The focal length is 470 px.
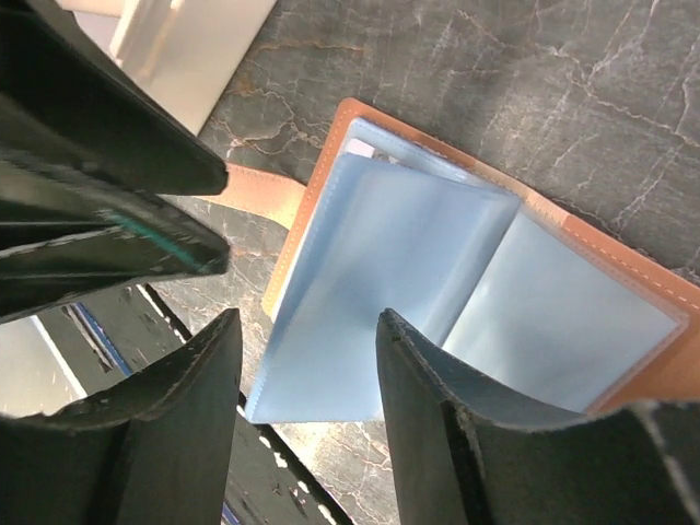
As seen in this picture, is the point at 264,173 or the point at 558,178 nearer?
the point at 558,178

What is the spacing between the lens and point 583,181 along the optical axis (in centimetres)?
14.8

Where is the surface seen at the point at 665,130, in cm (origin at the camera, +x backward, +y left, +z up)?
(-13.6, -8.7, 3.6)

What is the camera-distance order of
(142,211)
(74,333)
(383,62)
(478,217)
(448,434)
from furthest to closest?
(74,333) > (383,62) > (478,217) > (142,211) > (448,434)

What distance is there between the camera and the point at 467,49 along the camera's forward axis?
163 mm

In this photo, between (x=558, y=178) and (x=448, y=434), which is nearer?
(x=448, y=434)

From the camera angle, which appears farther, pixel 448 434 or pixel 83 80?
pixel 83 80

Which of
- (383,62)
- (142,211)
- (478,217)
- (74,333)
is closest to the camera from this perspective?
(142,211)

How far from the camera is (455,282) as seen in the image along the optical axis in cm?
16.0

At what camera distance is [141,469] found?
0.196 feet

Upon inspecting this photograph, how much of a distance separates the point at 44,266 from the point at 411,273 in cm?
10.7

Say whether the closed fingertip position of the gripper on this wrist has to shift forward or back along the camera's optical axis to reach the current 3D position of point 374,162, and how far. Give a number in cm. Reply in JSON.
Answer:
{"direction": "back", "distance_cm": 2.4}

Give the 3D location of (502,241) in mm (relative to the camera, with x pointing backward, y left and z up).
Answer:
(-160, -50, 7)

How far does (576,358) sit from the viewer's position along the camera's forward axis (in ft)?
0.495

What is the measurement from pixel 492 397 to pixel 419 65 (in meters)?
0.132

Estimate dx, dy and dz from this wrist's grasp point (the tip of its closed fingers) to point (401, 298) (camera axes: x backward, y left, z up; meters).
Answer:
(-0.003, -0.029, 0.006)

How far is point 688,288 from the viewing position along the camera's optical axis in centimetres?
13.7

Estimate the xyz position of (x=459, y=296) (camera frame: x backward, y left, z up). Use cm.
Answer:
(-16.4, -3.7, -1.2)

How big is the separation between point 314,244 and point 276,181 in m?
0.092

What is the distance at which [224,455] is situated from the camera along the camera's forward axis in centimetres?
11.5

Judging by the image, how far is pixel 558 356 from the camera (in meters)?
0.154

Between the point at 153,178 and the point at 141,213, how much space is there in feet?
0.152

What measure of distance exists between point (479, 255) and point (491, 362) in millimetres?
38

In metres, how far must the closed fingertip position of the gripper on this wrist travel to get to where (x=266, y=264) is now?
0.083

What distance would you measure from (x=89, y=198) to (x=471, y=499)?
0.107m

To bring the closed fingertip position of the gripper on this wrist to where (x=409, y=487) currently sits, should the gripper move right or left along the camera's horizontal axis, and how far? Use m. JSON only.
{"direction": "right", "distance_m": 0.026}

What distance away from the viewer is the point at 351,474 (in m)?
0.209
